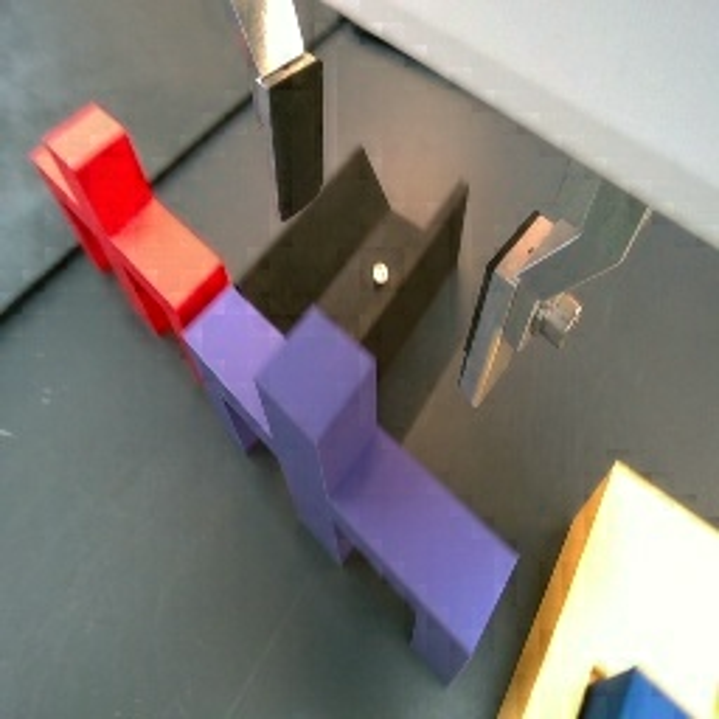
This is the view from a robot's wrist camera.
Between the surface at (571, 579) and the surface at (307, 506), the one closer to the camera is the surface at (571, 579).
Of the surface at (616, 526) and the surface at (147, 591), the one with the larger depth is the surface at (147, 591).
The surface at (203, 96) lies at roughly 37.5 cm from the camera.
